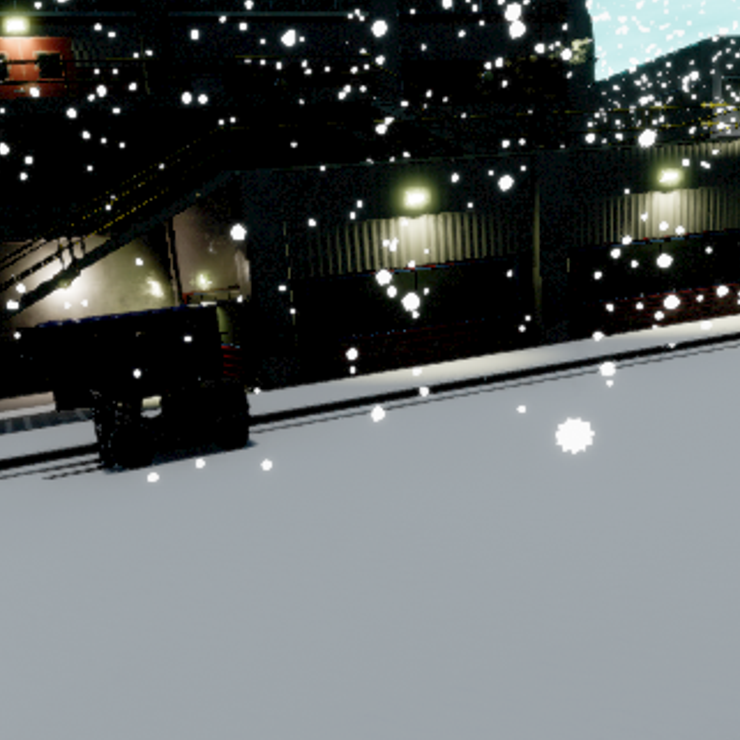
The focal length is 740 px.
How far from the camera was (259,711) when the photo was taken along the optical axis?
4465 mm

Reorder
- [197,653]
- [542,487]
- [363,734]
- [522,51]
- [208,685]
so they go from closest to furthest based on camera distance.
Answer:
[363,734], [208,685], [197,653], [542,487], [522,51]

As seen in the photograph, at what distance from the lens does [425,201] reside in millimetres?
19395

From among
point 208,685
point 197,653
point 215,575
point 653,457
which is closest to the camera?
point 208,685

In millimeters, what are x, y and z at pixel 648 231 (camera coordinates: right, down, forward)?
(7581, -3640, 22747)

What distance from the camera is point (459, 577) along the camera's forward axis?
6462 mm

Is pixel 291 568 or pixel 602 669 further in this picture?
pixel 291 568

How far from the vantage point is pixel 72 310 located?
22941 mm

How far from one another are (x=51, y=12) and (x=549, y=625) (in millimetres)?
23543

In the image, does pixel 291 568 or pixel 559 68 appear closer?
pixel 291 568

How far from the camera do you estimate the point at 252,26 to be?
2519cm

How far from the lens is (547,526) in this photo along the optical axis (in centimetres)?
765

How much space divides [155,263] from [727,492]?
19.7 m

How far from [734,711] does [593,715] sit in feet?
2.50

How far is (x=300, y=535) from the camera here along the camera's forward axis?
783 cm

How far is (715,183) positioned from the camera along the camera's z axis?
2371cm

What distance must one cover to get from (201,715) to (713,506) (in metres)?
5.78

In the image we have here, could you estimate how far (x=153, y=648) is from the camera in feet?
17.6

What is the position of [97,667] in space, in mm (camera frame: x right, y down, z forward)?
(-2062, 2256, 5107)

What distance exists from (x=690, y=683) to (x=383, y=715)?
190 cm

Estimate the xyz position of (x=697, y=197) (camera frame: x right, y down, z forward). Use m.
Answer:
(9.06, -4.66, 23.44)

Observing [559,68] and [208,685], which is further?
[559,68]

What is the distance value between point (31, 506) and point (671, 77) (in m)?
59.8
